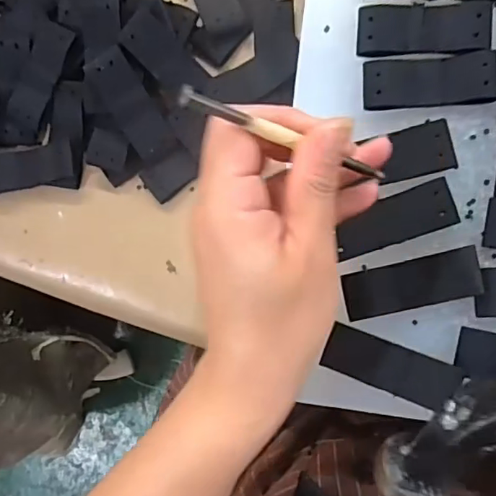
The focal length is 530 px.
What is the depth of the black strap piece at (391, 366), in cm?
26.7
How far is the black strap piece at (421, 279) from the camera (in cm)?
26.8
